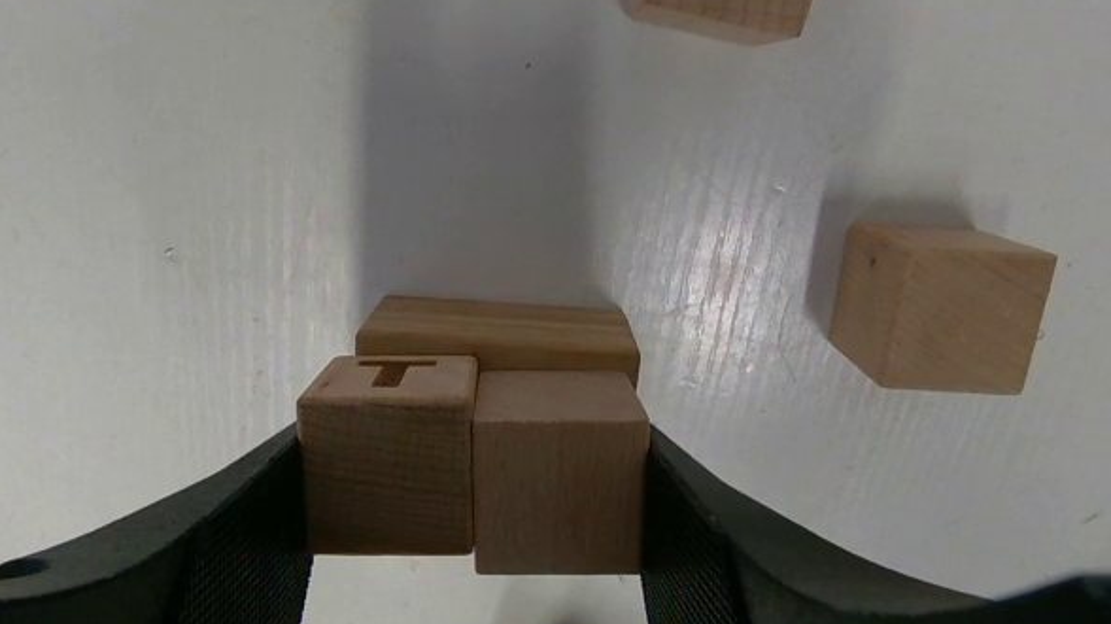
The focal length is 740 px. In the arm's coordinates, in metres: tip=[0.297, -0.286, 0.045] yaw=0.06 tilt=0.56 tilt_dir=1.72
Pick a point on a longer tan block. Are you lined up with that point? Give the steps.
Longer tan block: pixel (507, 337)
Where the gripper would land: (478, 434)
Gap right in the image ≈ 0.005 m
Gap up in the image ≈ 0.017 m
Image right, in the arm's axes = (cos(yaw), sin(yaw)) = (cos(0.06), sin(0.06)) = (0.998, 0.060)
Image up, in the arm's axes = (-sin(yaw), cos(yaw)) = (-0.060, 0.998)
Move = gap right × image right + gap up × image up = 0.005 × (0.998, 0.060) + 0.017 × (-0.060, 0.998) = (0.004, 0.017) m
Goal = tip + move = (0.297, -0.286) + (0.004, 0.017) = (0.301, -0.269) m
Distance to move = √(0.004² + 0.017²) = 0.017 m
Lined up (within 0.02 m)? 0.017 < 0.02, so yes
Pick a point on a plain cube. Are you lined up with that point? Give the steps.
Plain cube: pixel (558, 435)
Where the gripper would land: (478, 434)
Gap right in the image ≈ 0.017 m
Gap up in the image ≈ 0.011 m
Image right, in the arm's axes = (cos(yaw), sin(yaw)) = (cos(0.06), sin(0.06)) = (0.998, 0.060)
Image up, in the arm's axes = (-sin(yaw), cos(yaw)) = (-0.060, 0.998)
Move = gap right × image right + gap up × image up = 0.017 × (0.998, 0.060) + 0.011 × (-0.060, 0.998) = (0.016, 0.012) m
Goal = tip + move = (0.297, -0.286) + (0.016, 0.012) = (0.313, -0.274) m
Distance to move = √(0.016² + 0.012²) = 0.02000 m
Lined up (within 0.02 m)? 0.02000 ≥ 0.02, so no
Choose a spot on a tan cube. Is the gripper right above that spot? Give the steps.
Tan cube: pixel (940, 305)
Where the gripper would land: (478, 434)
Gap right in the image ≈ 0.091 m
Gap up in the image ≈ 0.027 m
Image right, in the arm's axes = (cos(yaw), sin(yaw)) = (cos(0.06), sin(0.06)) = (0.998, 0.060)
Image up, in the arm's axes = (-sin(yaw), cos(yaw)) = (-0.060, 0.998)
Move = gap right × image right + gap up × image up = 0.091 × (0.998, 0.060) + 0.027 × (-0.060, 0.998) = (0.089, 0.032) m
Goal = tip + move = (0.297, -0.286) + (0.089, 0.032) = (0.386, -0.254) m
Distance to move = √(0.089² + 0.032²) = 0.095 m
Lined up (within 0.02 m)? 0.095 ≥ 0.02, so no
